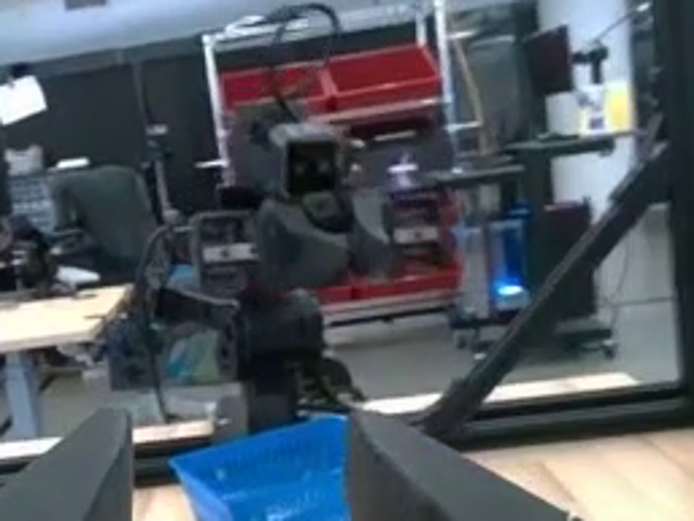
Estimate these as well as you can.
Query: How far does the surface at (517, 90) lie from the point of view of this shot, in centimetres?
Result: Roughly 435.7 centimetres from the viewpoint.
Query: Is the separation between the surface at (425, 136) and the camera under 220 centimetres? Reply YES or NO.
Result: NO.
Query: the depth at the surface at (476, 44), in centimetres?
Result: It's 435.7 centimetres away.
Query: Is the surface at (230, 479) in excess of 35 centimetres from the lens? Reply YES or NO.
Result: YES.
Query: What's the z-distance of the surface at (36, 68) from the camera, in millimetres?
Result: The surface at (36, 68) sits about 3939 millimetres away.
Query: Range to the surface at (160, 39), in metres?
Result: I'd estimate 4.324 metres.
